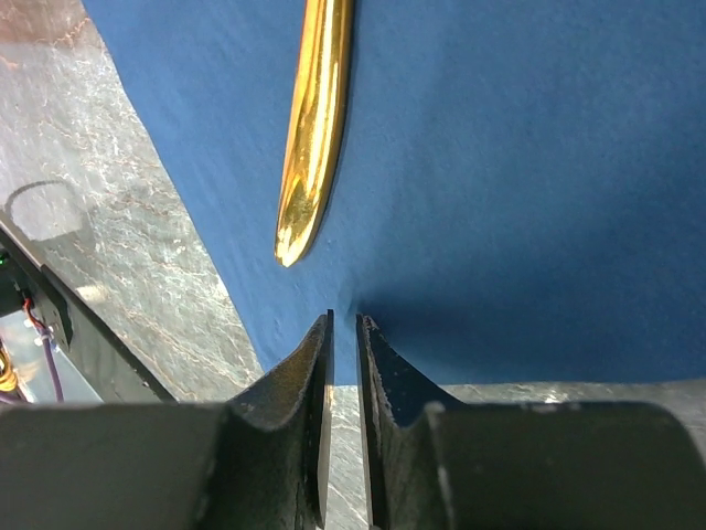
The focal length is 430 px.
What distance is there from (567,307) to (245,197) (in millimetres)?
119

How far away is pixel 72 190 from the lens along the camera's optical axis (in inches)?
11.22

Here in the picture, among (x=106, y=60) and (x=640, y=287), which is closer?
(x=640, y=287)

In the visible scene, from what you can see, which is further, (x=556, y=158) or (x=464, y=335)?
(x=464, y=335)

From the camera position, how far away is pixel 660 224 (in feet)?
0.282

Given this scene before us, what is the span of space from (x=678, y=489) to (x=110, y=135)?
256mm

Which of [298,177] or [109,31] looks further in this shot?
[109,31]

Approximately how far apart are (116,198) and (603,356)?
0.817 ft

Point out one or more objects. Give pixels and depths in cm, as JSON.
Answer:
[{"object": "dark blue paper napkin", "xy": [496, 166], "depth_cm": 10.2}]

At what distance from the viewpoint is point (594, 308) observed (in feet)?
0.329

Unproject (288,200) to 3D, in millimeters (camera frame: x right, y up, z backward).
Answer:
(-20, 21, -141)

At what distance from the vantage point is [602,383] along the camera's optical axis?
4.18 inches

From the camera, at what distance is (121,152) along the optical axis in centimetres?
22.1

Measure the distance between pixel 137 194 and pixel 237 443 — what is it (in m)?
0.220

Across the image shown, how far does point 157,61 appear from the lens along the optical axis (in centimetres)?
17.0

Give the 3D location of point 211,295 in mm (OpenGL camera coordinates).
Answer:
(-70, -15, -217)

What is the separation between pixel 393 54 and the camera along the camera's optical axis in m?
0.108

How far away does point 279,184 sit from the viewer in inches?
5.98
